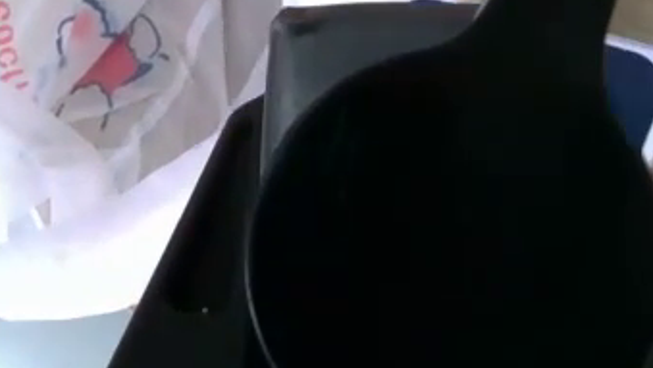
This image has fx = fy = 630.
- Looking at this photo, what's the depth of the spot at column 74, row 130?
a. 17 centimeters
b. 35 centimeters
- b
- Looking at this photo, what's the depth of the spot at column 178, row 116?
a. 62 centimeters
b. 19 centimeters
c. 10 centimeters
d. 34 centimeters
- d
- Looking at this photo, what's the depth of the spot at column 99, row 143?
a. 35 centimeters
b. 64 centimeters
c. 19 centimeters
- a
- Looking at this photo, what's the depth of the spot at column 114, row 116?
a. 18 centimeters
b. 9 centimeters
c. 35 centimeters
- c
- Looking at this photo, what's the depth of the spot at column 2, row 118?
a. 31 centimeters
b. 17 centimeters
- a
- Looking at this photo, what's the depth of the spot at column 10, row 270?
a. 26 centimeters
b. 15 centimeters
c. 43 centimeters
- a
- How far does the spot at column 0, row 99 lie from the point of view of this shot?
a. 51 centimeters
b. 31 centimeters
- b
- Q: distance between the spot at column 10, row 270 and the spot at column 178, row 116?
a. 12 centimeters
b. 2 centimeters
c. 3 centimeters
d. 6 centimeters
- a
